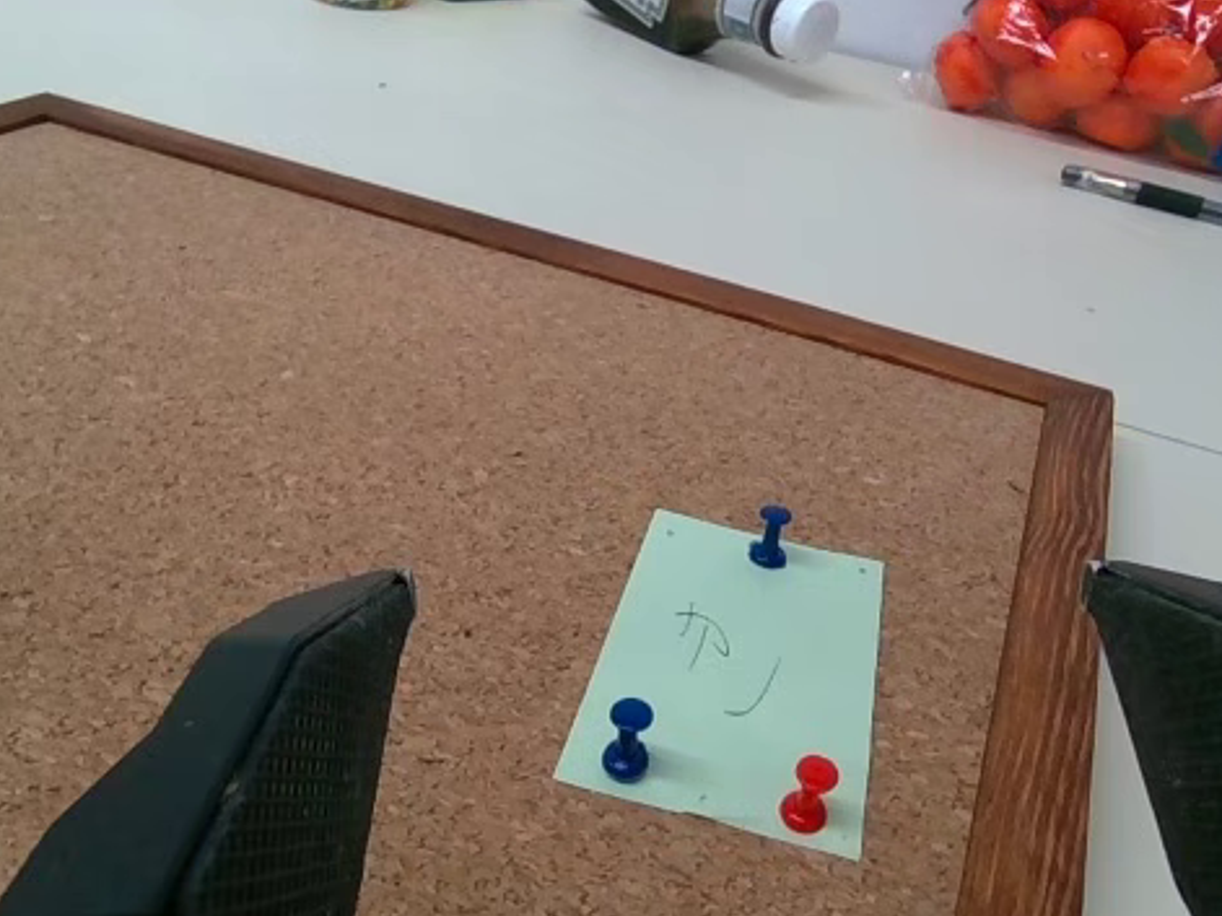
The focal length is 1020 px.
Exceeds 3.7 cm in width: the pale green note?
Yes.
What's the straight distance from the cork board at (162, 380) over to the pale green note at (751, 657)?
About 16 cm.
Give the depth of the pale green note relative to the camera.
About 20 cm.
